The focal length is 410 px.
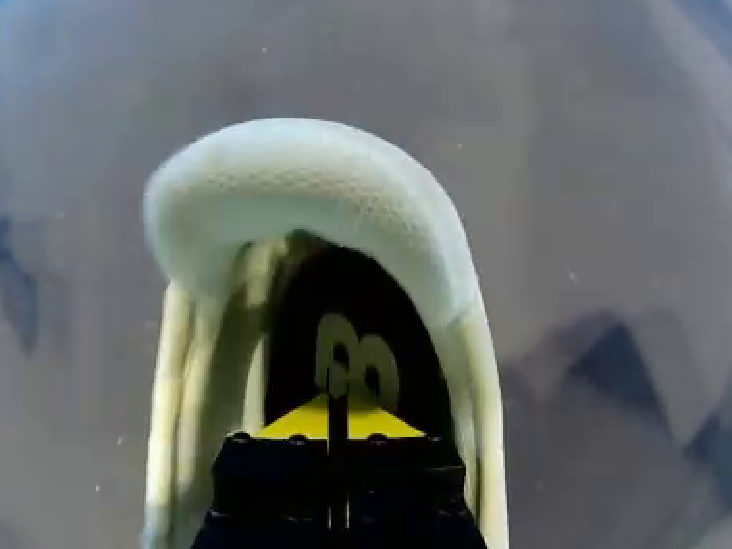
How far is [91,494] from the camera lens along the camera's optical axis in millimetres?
148

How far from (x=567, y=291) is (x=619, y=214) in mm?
48

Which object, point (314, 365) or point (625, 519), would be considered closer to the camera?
point (314, 365)

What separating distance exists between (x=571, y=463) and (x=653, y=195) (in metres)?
0.134

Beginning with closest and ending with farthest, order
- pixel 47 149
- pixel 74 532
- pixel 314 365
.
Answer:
1. pixel 314 365
2. pixel 74 532
3. pixel 47 149

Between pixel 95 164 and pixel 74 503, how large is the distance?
0.593ft

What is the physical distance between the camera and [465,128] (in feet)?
0.558

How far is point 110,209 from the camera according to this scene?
0.166 m

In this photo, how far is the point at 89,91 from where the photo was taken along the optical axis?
0.176 meters

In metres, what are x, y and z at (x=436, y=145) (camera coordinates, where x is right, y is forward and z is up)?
(0.031, 0.169, 0.055)

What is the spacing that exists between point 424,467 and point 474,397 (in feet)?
0.053

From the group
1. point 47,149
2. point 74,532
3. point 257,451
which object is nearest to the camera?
point 257,451

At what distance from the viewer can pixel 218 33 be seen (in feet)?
0.587

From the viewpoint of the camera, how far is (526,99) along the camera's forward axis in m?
0.172

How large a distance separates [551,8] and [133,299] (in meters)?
0.270

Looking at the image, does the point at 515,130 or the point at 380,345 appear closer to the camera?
the point at 380,345

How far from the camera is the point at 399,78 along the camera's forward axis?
6.83 inches

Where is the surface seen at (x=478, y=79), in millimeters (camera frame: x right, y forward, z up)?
(55, 173, 91)

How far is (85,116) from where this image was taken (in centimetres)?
17.4

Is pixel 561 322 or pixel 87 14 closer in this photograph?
pixel 561 322

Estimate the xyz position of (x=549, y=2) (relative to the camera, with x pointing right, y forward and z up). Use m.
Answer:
(0.112, 0.182, 0.155)

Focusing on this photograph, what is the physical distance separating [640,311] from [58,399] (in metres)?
0.283

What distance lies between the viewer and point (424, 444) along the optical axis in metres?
0.077
